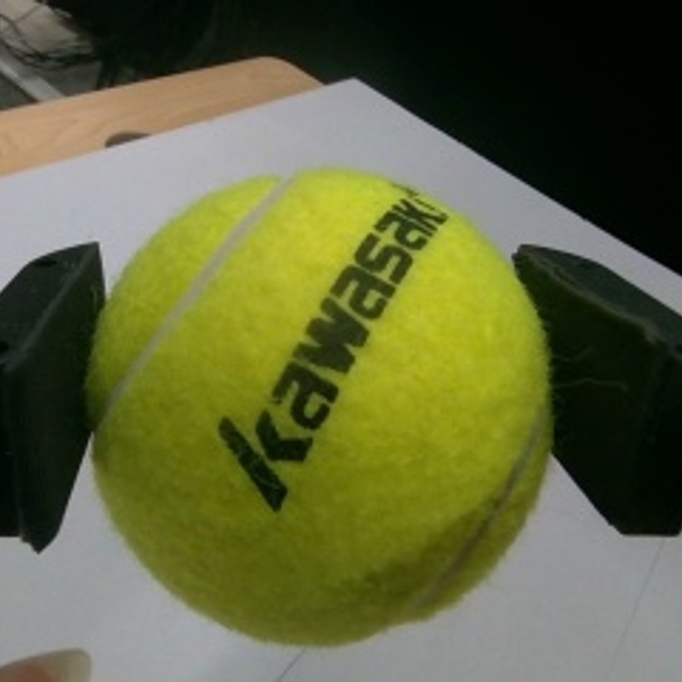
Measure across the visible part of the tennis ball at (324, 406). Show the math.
True span ~ 6.3 cm
Opposite edges: (96, 430), (545, 383)
Apparent span = sqrt((545 - 96)**2 + (430 - 383)**2) = 451 px
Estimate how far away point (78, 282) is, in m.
0.097
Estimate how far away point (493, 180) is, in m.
0.520
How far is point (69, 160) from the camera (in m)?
0.398
